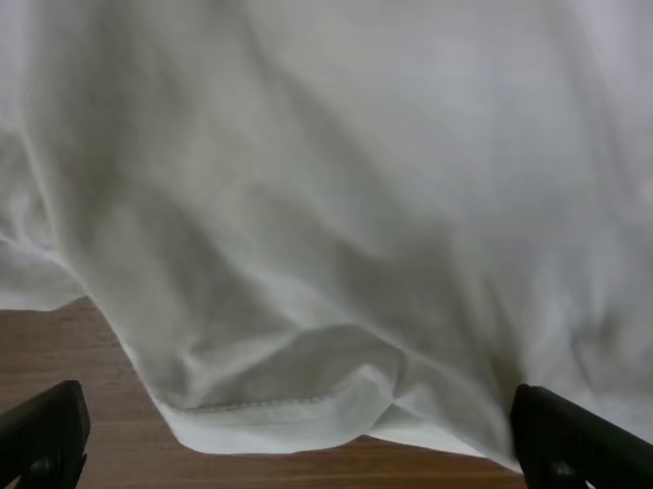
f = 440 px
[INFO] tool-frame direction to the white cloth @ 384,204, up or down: up
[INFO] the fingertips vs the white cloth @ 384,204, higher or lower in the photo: lower
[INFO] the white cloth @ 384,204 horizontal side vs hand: right
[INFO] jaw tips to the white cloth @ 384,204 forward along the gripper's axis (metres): 0.027
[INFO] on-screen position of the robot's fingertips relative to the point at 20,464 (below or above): above
